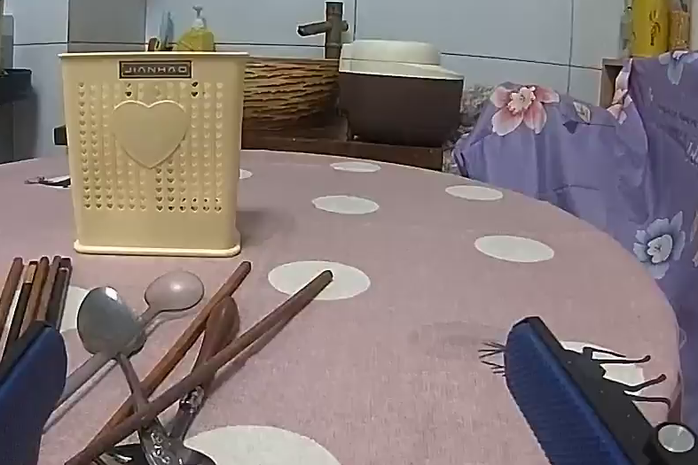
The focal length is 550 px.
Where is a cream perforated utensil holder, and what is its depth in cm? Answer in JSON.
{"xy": [151, 121], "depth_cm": 38.7}
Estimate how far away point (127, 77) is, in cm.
37.9
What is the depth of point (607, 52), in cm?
127.2
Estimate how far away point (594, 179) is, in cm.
85.9
